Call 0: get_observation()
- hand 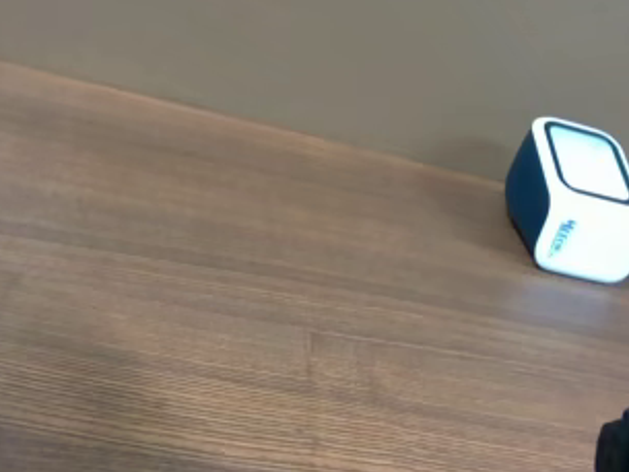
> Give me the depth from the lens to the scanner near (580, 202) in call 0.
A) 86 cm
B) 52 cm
B) 52 cm
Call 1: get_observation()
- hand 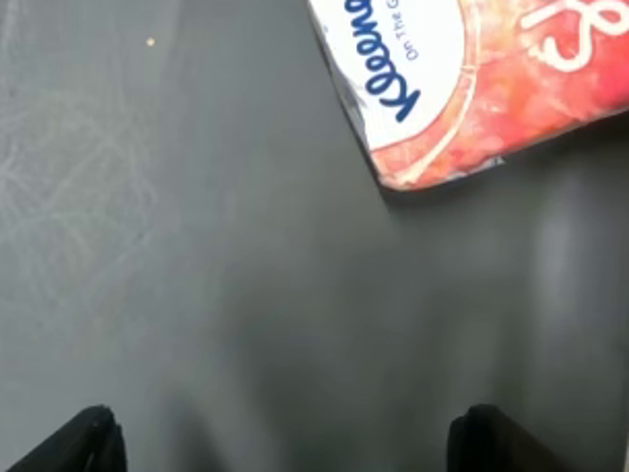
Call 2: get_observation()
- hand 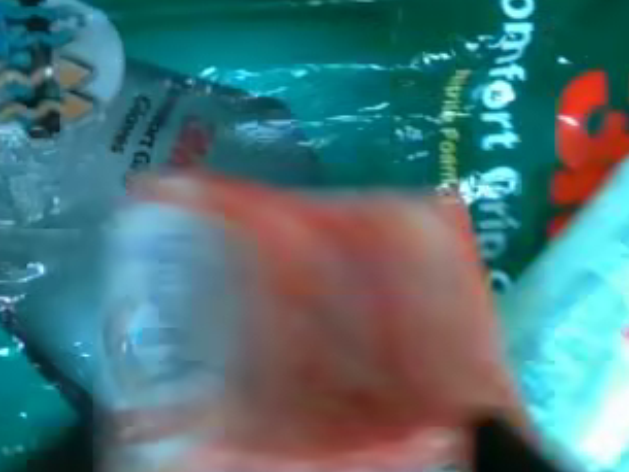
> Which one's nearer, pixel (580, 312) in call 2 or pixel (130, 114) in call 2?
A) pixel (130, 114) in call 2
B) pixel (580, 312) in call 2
A) pixel (130, 114) in call 2
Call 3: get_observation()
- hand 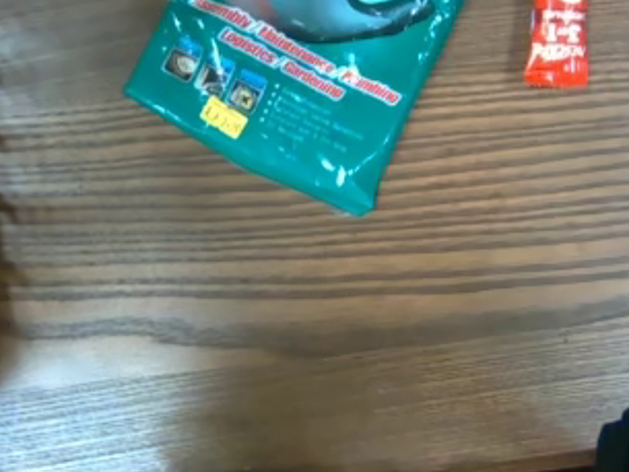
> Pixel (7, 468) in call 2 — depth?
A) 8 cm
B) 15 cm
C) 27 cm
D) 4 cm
B) 15 cm
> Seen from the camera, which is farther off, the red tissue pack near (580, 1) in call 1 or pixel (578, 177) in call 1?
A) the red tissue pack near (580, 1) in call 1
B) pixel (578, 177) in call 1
B) pixel (578, 177) in call 1
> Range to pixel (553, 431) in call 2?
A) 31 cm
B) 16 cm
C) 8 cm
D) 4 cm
B) 16 cm
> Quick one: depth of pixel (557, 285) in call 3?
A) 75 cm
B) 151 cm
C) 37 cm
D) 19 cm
C) 37 cm
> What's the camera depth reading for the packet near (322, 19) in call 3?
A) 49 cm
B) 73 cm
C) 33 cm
C) 33 cm
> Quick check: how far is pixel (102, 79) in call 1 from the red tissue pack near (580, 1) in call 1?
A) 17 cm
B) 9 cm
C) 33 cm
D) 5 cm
B) 9 cm
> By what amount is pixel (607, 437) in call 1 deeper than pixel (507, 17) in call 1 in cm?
3 cm
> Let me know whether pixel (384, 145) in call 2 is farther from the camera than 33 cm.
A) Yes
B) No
B) No
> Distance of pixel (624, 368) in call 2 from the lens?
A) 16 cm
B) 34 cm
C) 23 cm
A) 16 cm
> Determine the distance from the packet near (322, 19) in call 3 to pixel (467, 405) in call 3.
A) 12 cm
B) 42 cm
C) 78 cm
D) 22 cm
D) 22 cm
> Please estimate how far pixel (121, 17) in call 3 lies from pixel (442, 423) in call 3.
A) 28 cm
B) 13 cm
A) 28 cm
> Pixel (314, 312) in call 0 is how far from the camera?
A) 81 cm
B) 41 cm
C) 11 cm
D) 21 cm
B) 41 cm
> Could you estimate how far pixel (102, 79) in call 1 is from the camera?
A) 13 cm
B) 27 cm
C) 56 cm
A) 13 cm
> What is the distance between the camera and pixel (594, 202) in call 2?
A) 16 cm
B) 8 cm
A) 16 cm
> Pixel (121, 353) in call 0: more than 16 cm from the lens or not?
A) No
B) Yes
B) Yes
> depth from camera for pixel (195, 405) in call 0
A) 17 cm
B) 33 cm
B) 33 cm
